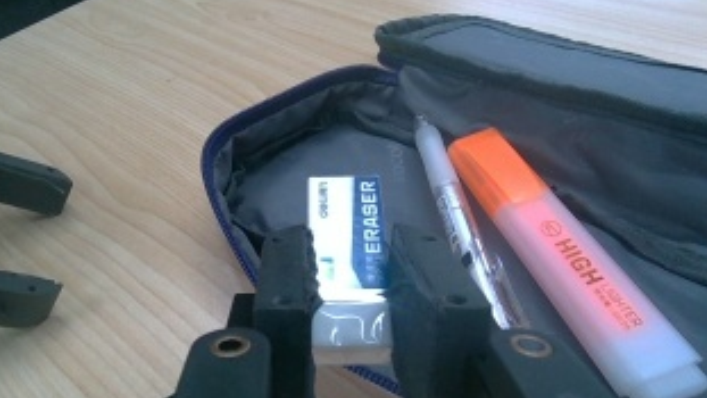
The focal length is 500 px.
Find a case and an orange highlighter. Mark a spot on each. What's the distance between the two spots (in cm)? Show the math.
Case: pixel (599, 112), depth: about 19.6 cm
Orange highlighter: pixel (560, 249), depth: about 17.2 cm
Difference in the image plane: about 6.1 cm
Depth difference = 19.6 - 17.2 = 2.4 cm
Straight-line distance = sqrt(difference in the image plane^2 + depth difference^2) = sqrt(6.1^2 + 2.4^2) = 6.6 cm
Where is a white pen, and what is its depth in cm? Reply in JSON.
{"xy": [451, 205], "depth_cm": 19.1}
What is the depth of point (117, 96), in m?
0.319
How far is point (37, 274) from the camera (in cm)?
22.6
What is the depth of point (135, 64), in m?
0.344
